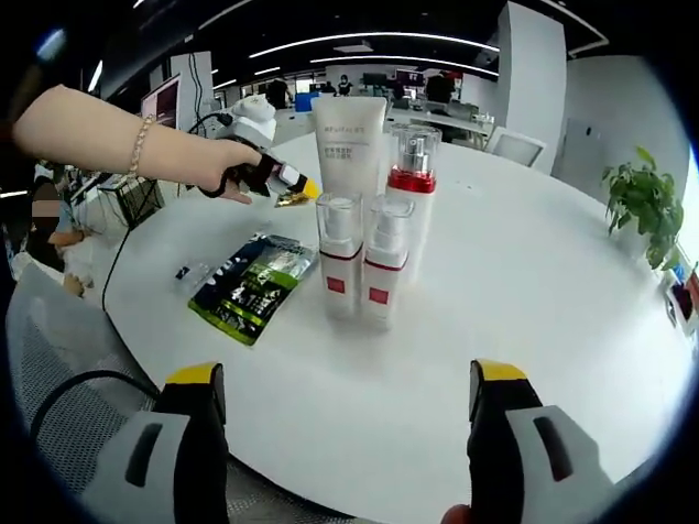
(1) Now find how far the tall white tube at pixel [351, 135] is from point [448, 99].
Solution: Approx. 4.209 meters
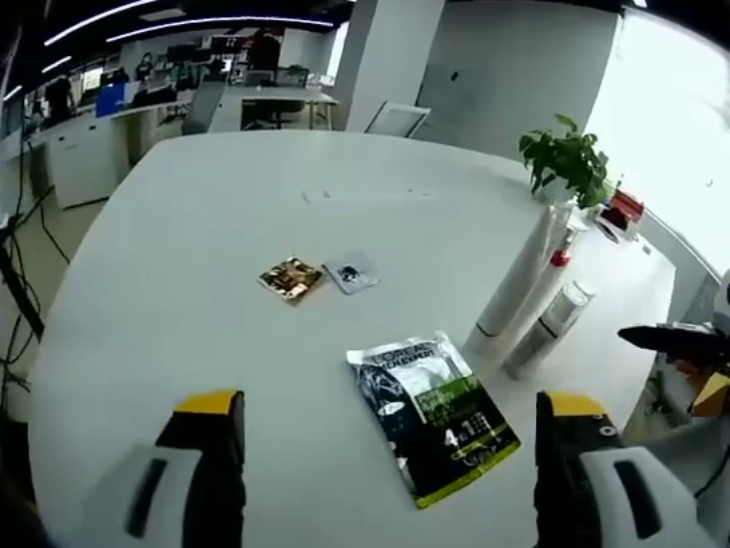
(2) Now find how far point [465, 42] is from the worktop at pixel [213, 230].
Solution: Approx. 3.667 meters
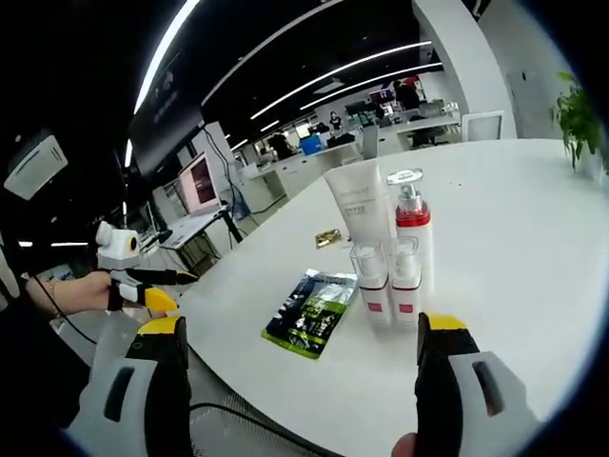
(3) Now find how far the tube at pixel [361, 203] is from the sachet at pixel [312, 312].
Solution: Approx. 0.182 meters
